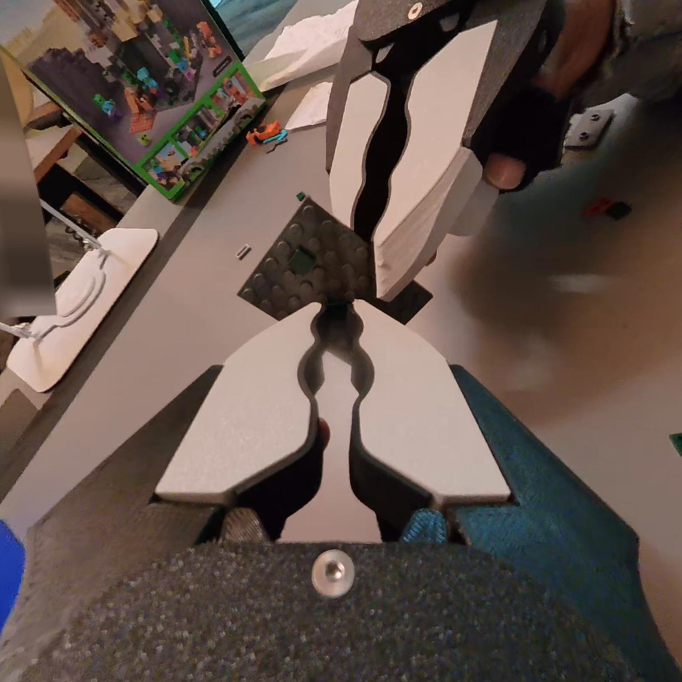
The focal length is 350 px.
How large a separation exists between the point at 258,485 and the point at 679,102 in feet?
1.011

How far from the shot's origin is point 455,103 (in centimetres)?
11.2

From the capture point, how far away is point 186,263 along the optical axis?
1.245 ft

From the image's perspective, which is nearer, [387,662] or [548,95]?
[387,662]

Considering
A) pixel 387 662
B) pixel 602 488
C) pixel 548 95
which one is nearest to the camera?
pixel 387 662

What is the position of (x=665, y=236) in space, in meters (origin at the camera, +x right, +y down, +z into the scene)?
(0.164, -0.053, 0.177)

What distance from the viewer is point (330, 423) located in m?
0.216

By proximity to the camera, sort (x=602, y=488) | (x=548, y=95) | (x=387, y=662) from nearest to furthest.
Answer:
(x=387, y=662) → (x=548, y=95) → (x=602, y=488)

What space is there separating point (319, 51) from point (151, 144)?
9.12 inches

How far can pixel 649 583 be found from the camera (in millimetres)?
130

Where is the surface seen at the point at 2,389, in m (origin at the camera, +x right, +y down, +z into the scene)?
(-0.418, 0.058, 0.435)

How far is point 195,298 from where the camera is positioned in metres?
0.340

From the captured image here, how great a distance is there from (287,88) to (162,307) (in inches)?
13.74

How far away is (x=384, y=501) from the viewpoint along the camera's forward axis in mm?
72

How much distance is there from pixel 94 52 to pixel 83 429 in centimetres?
38.3

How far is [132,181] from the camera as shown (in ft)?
5.778

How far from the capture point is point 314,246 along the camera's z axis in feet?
0.432

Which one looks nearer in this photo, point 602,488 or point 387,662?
point 387,662

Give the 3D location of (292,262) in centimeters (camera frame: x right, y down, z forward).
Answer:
(-1.9, -3.0, 13.3)

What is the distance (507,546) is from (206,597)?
45 millimetres

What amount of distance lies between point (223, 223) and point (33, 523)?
0.317m

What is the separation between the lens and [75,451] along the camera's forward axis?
1.034 ft
